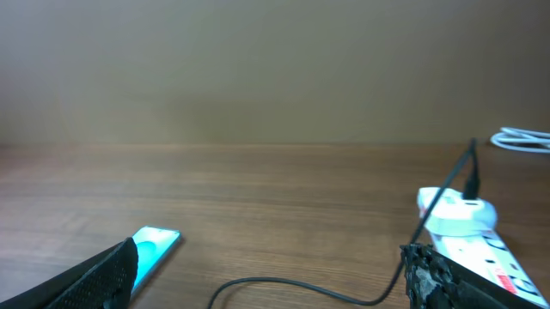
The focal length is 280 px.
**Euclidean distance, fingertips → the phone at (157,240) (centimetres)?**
Around 32.3 centimetres.

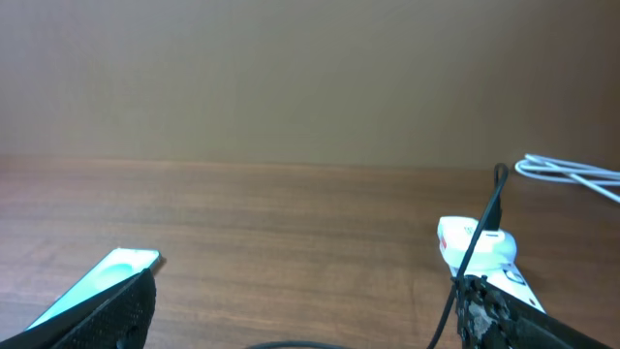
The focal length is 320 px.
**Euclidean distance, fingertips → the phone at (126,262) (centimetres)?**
Around 35.9 centimetres.

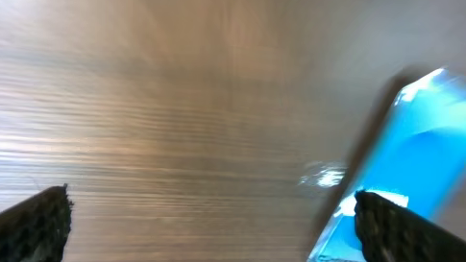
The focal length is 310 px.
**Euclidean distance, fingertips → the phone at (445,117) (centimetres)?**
Around 16.3 centimetres.

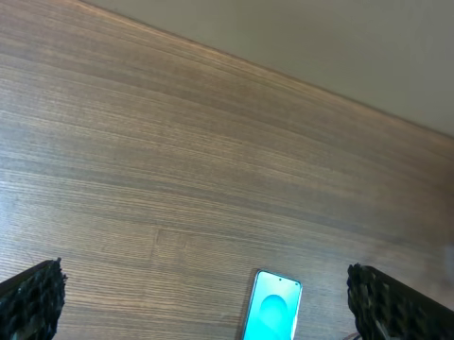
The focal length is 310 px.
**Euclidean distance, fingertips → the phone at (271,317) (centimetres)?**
Around 35.6 centimetres.

